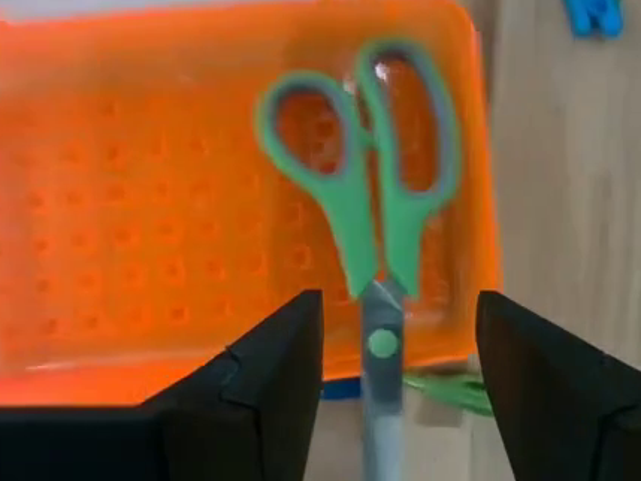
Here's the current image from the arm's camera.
Horizontal and vertical move so the jaws point at the green-handled scissors? (in centimeters) Roughly is fine. Left by 2 cm, up by 1 cm.
